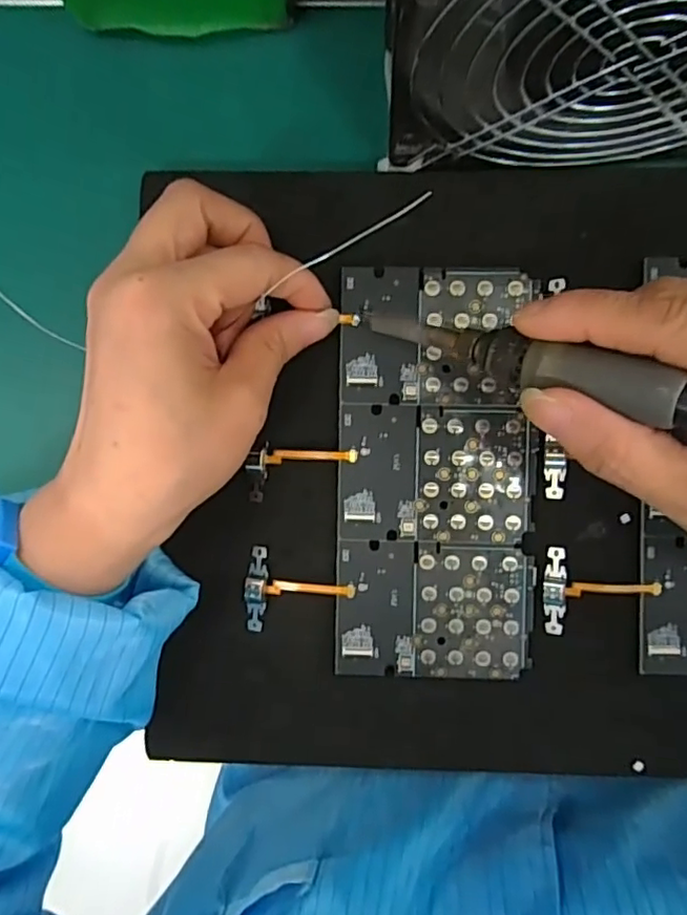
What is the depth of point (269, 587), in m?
0.254
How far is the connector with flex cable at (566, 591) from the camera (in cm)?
25.0
